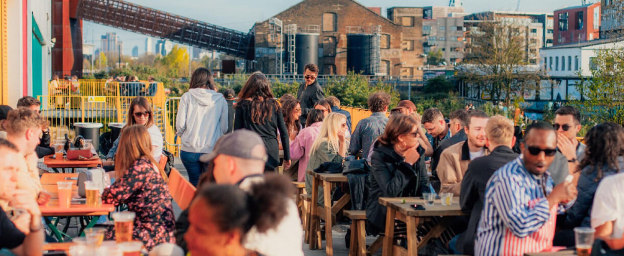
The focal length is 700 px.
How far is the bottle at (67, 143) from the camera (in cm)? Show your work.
Endpoints: (67, 133), (65, 152)
True size ≈ 26.3 cm
Size in pixels = √((67 − 65)² + (152 − 133)²) = 19 px
Depth = focal length × true size ÷ size in pixels = 700 × 26.3 ÷ 19 = 968.9 cm
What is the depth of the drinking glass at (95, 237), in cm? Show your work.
Endpoints: (84, 230), (105, 230)
True size ≈ 10.8 cm
Size in pixels = 105 − 84 = 21 px
Depth = focal length × true size ÷ size in pixels = 700 × 10.8 ÷ 21 = 360.0 cm
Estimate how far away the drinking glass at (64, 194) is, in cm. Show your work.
Endpoints: (64, 181), (64, 207)
True size ≈ 20.7 cm
Size in pixels = 207 − 181 = 26 px
Depth = focal length × true size ÷ size in pixels = 700 × 20.7 ÷ 26 = 557.3 cm
